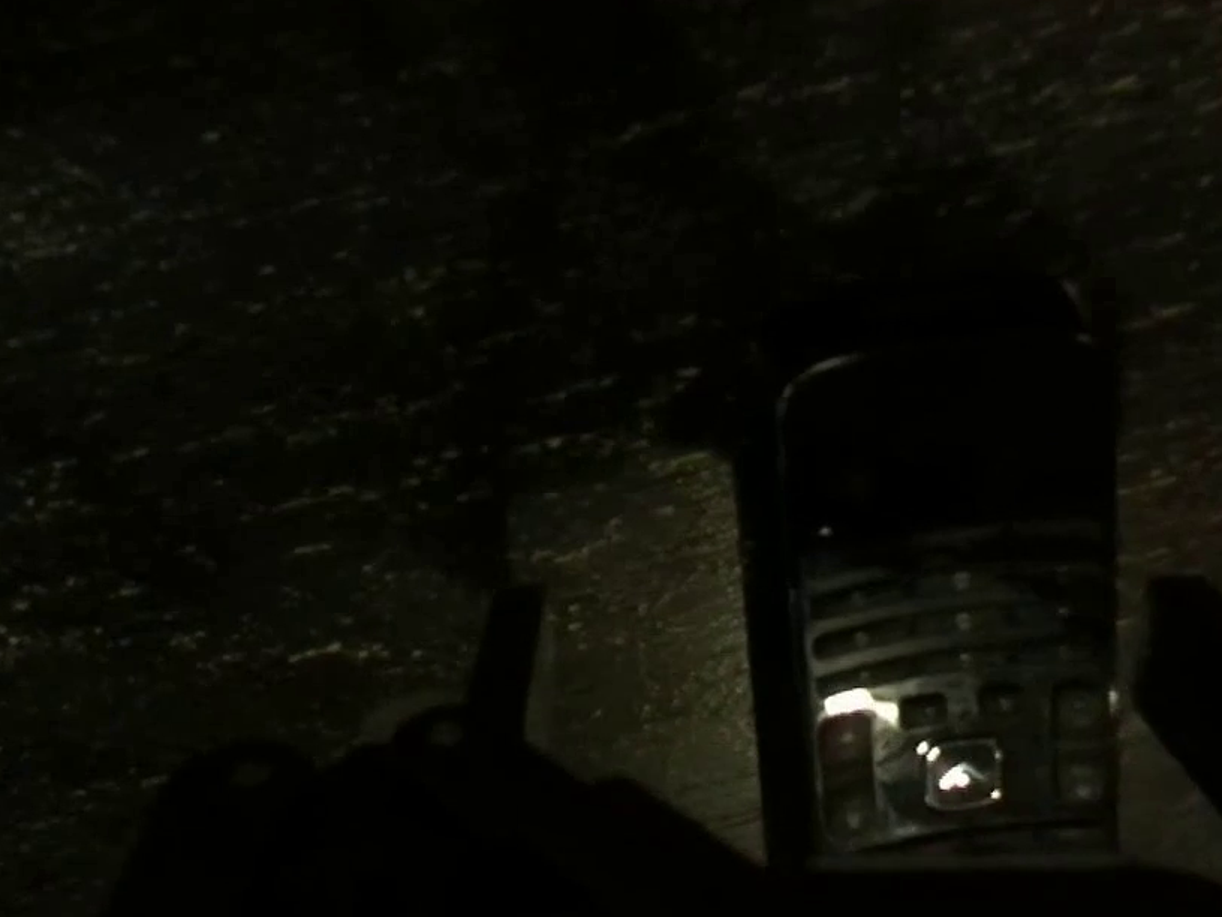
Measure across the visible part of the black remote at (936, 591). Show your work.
True size ≈ 5.3 cm
Endpoints: (752, 599), (1112, 584)
Size in pixels = √((1112 − 752)² + (599 − 584)²) = 360 px
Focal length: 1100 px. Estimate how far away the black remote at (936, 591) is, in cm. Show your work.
Depth = focal length × true size ÷ size in pixels = 1100 × 5.3 ÷ 360 = 16.2 cm
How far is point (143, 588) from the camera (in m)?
0.18
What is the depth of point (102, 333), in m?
0.17
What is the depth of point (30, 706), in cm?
18.0
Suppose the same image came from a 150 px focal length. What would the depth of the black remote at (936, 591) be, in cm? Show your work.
Depth = focal length × true size ÷ size in pixels = 150 × 5.3 ÷ 360 = 2.2 cm
